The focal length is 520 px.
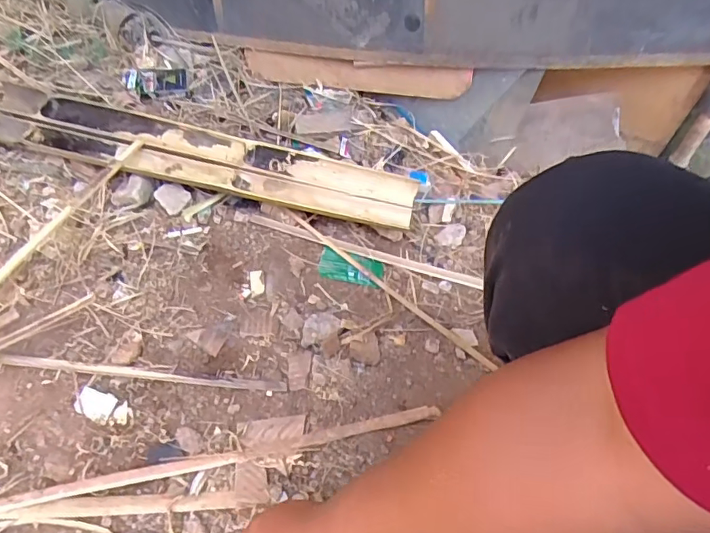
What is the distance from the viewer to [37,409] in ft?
2.161

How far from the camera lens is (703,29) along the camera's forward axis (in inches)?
32.22

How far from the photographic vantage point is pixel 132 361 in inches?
27.30

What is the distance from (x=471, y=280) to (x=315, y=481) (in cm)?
38.8

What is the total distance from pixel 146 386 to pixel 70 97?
0.588m

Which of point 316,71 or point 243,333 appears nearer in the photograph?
point 243,333

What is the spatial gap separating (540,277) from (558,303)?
0.062 ft

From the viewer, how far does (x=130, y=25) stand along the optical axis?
41.69 inches

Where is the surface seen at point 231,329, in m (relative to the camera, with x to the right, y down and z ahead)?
(-0.173, 0.088, 0.730)

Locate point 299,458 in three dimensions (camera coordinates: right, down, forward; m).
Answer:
(-0.066, 0.227, 0.617)

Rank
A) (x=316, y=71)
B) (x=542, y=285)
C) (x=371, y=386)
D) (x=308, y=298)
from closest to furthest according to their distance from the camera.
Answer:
1. (x=542, y=285)
2. (x=371, y=386)
3. (x=308, y=298)
4. (x=316, y=71)

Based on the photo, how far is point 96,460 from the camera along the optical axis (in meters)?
0.627

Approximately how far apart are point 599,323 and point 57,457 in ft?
2.041

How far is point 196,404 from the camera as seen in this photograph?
2.185ft

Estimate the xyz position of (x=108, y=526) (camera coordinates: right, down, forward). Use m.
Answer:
(-0.271, 0.286, 0.573)

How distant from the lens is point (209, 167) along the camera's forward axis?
0.871m

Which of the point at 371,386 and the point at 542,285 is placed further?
the point at 371,386

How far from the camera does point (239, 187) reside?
85.5cm

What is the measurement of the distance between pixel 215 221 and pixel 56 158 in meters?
0.308

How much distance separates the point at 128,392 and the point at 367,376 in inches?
12.50

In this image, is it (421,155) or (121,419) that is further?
(421,155)

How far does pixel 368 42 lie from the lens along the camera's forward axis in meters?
0.933

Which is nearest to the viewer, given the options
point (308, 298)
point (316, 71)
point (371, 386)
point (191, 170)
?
point (371, 386)
